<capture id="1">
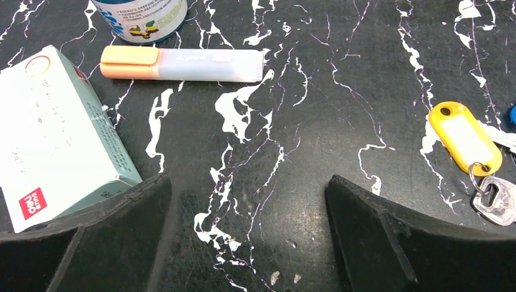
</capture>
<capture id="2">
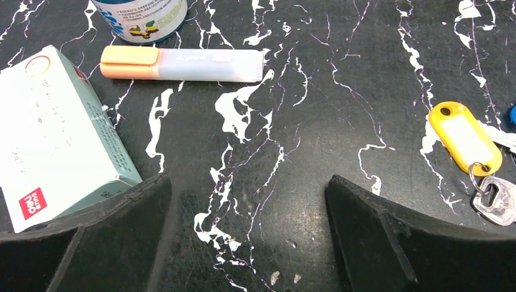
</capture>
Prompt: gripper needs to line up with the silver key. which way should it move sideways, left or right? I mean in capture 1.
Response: right

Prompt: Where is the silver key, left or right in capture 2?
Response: right

